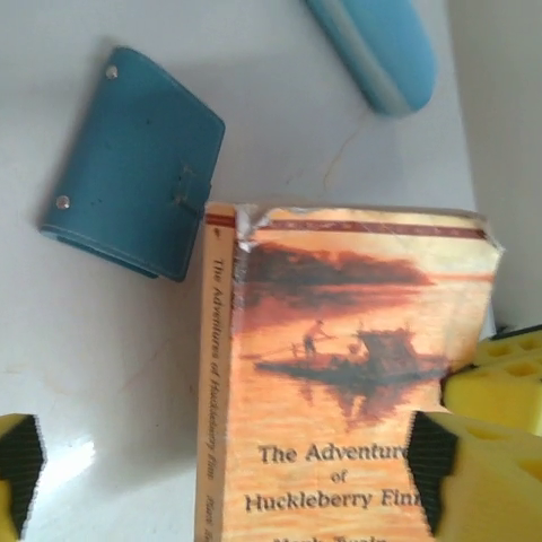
If the camera turned toward the dark blue snap wallet and badly overshot, from which edge of the view would the dark blue snap wallet leave, right or left?

right

With the gripper at the image centre, which of its sides is less likely to bump the dark blue snap wallet, right or left?

right

